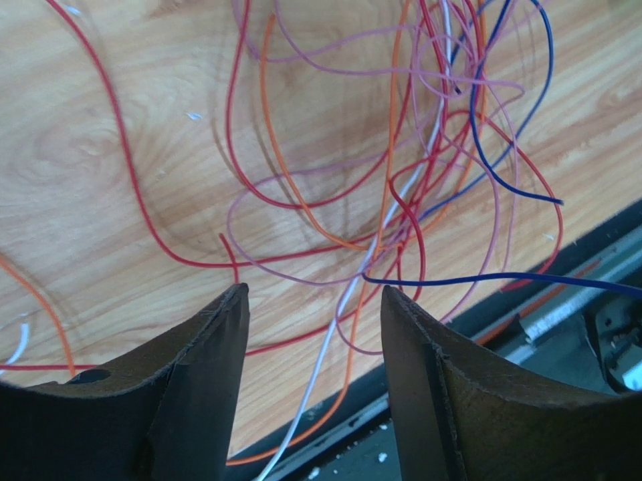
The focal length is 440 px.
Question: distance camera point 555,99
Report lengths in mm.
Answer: About 245 millimetres.

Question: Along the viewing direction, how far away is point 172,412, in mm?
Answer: About 71 millimetres.

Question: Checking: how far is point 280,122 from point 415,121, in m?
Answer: About 0.069 metres.

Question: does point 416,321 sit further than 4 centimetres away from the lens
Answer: Yes.

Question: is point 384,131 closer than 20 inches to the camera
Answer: Yes.

